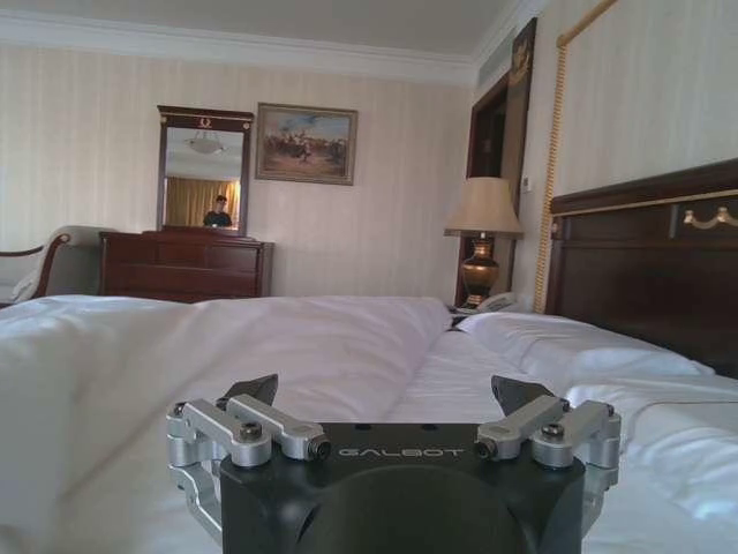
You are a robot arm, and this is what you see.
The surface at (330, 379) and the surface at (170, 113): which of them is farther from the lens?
the surface at (170, 113)
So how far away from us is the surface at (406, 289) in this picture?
12.5 feet
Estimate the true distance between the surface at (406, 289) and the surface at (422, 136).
4.2 feet
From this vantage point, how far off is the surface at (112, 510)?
1.2 feet
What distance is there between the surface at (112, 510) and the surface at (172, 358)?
0.7 feet
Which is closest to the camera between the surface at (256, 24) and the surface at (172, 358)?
the surface at (172, 358)
